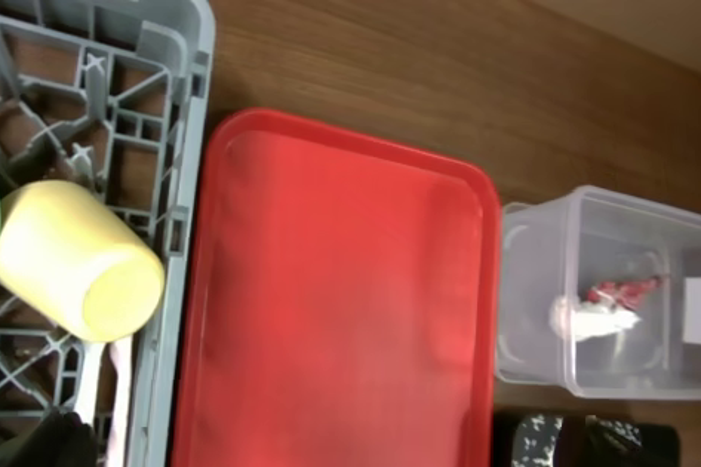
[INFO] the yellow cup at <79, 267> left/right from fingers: 4.7 inches left
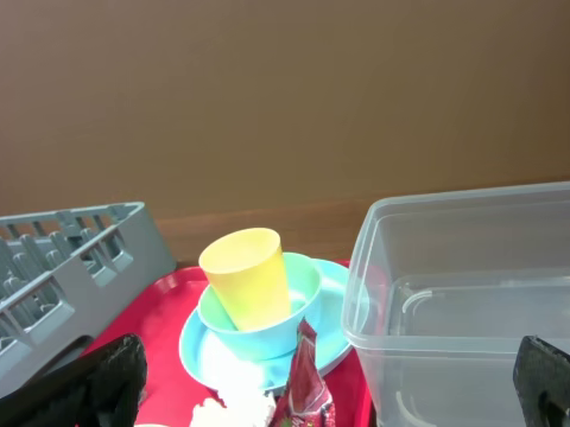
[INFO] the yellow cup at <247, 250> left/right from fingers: 3.1 inches left
